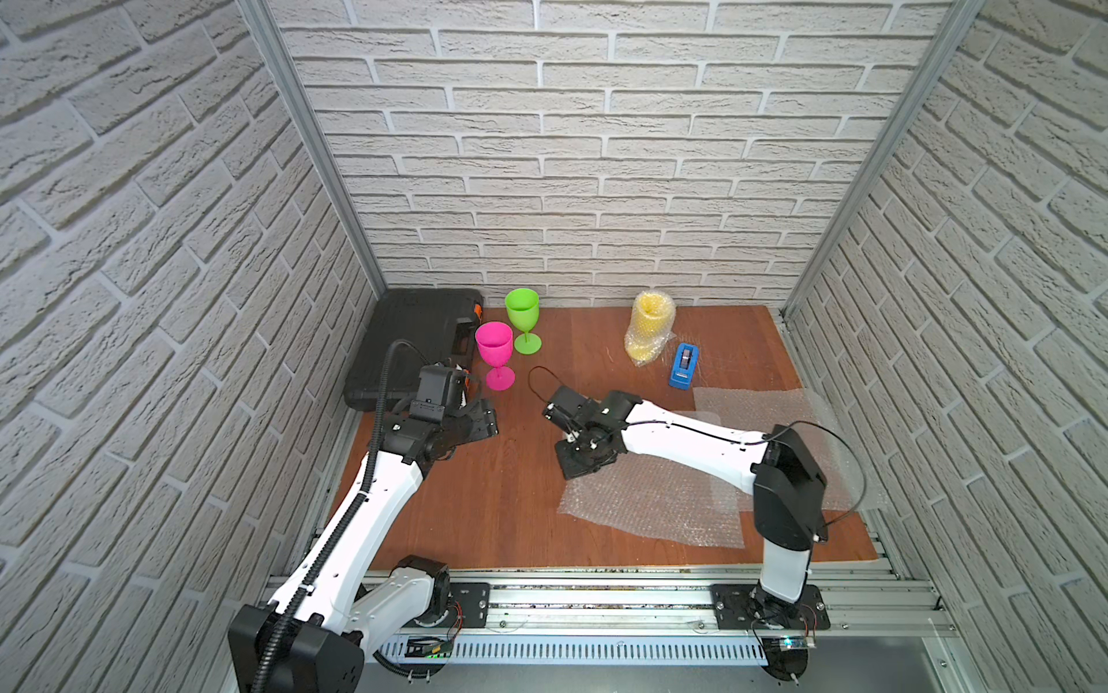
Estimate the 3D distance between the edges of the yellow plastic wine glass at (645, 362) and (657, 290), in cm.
18.8
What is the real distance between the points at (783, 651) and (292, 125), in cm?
134.3
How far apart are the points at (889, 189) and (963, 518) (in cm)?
65.2
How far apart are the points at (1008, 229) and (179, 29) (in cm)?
123.9
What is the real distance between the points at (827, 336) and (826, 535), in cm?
51.1
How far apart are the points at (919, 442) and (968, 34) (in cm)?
72.2
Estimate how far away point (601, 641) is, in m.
0.733
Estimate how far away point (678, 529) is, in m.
0.844
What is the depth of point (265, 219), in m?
0.750
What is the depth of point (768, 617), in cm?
66.5
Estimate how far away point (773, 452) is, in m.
0.515
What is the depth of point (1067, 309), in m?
0.559
